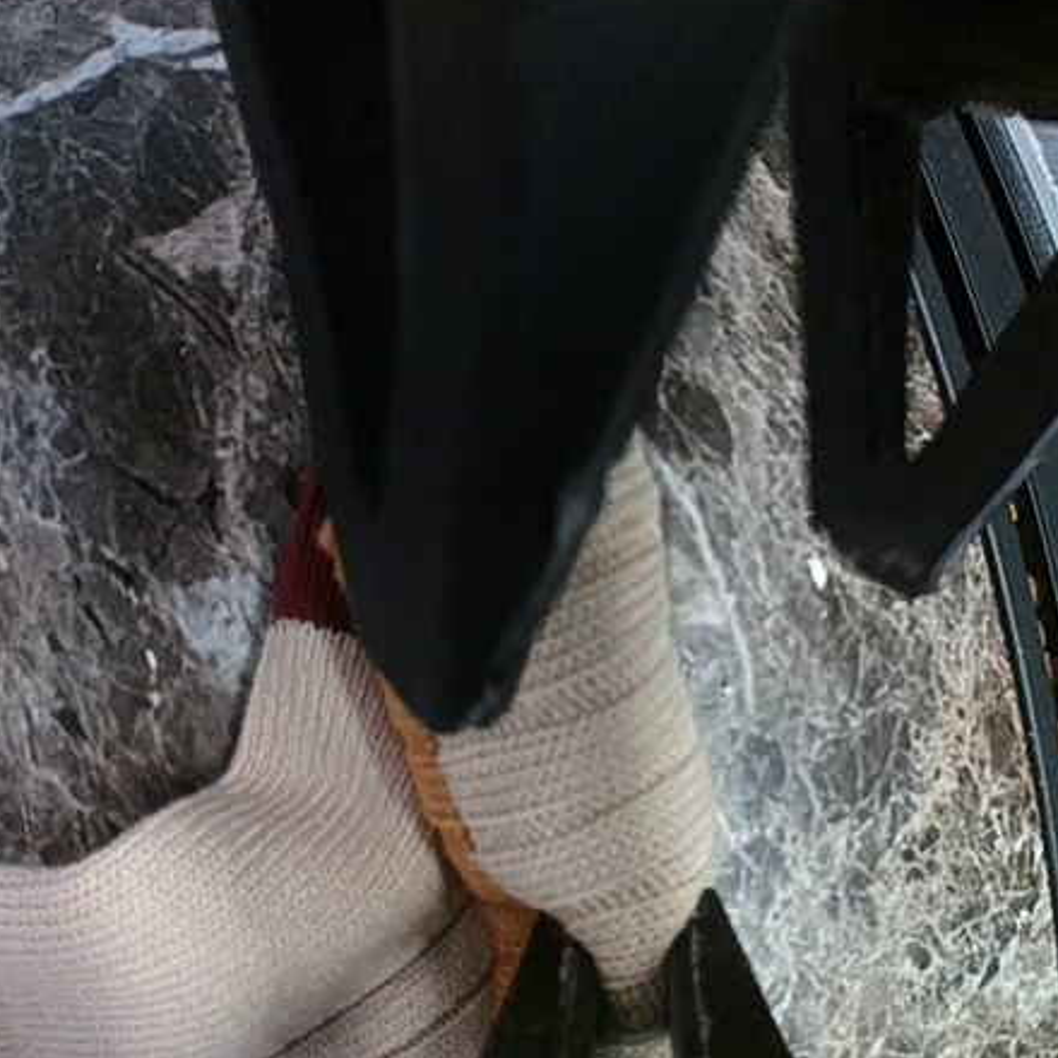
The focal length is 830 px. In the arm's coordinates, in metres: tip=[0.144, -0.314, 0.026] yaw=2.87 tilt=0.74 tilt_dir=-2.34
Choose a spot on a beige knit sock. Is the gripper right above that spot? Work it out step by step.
Beige knit sock: pixel (284, 917)
Where the gripper would land: (586, 895)
Gap right in the picture: about -0.042 m
Gap up in the picture: about 0.005 m (measured parallel to the ground, though from here the point appears below the landing spot)
Picture right, in the arm's axes = (cos(yaw), sin(yaw)) = (cos(2.87), sin(2.87)) = (-0.963, 0.268)
Picture up, in the arm's axes = (-sin(yaw), cos(yaw)) = (-0.268, -0.963)
Move = gap right * picture right + gap up * picture up = -0.042 * (-0.963, 0.268) + 0.005 * (-0.268, -0.963) = (0.039, -0.016) m
Target = tip + move = (0.144, -0.314) + (0.039, -0.016) = (0.183, -0.330) m
Length of the move = sqrt(0.039^2 + (-0.016)^2) = 0.042 m
Lined up (within 0.02 m)? 0.042 >= 0.02, so no
